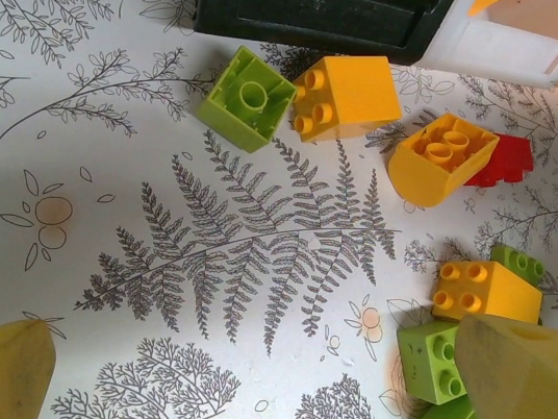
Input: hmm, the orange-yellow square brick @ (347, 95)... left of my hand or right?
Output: right
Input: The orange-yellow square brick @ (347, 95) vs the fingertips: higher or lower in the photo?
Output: higher
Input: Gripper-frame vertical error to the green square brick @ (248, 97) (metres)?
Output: up by 0.029 metres
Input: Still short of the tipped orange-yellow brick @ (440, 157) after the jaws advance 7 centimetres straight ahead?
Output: yes
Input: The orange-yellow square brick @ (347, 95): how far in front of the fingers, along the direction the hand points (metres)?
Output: about 0.112 metres
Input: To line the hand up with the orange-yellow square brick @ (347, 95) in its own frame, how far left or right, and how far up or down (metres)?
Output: right by 0.043 metres and up by 0.030 metres
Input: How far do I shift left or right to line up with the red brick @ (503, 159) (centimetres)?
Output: right by 14.0 centimetres
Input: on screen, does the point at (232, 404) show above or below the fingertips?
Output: below
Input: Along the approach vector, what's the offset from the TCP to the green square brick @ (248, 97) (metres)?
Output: about 0.109 metres
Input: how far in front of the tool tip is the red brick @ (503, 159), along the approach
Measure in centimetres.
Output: about 13.7 centimetres
